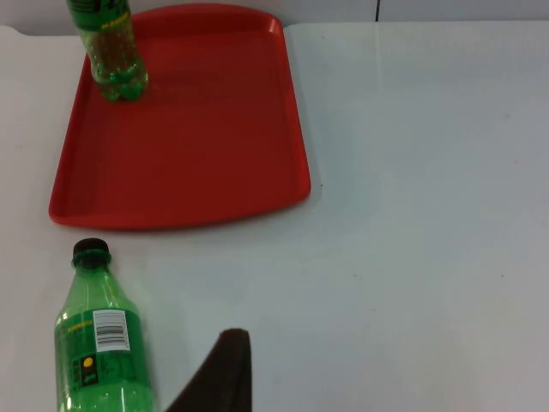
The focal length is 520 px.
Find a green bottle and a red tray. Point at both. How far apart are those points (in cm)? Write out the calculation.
Green bottle: pixel (112, 51), depth ≈ 59.2 cm
Red tray: pixel (198, 146), depth ≈ 57.8 cm
Difference in the image plane ≈ 14.5 cm
Depth difference = 59.2 - 57.8 = 1.4 cm
Total distance = √(difference in the image plane² + depth difference²) = √(14.5² + 1.4²) = 14.6 cm
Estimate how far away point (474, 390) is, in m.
0.390
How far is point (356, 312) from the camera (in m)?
0.437
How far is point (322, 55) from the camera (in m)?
0.684
